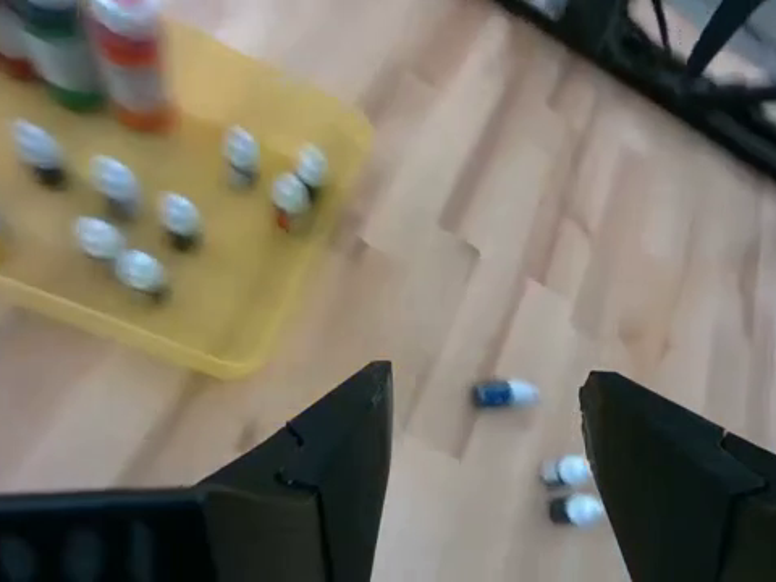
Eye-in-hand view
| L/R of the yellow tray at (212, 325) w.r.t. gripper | Left |
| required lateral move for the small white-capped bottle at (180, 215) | Left |
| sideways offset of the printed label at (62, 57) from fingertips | 9 in left |
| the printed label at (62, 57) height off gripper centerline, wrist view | 3 in up |
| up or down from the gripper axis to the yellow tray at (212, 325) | Down |
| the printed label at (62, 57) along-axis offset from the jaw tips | 9 in |
